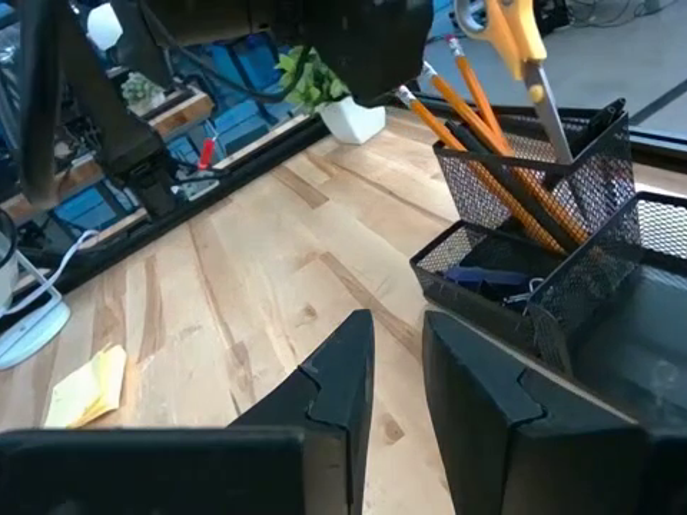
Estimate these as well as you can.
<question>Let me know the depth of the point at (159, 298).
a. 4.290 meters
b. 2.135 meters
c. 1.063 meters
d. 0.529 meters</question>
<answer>d. 0.529 meters</answer>
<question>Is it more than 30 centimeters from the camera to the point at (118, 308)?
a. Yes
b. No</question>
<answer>a. Yes</answer>
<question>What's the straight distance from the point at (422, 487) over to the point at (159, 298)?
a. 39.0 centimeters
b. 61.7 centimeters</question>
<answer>a. 39.0 centimeters</answer>
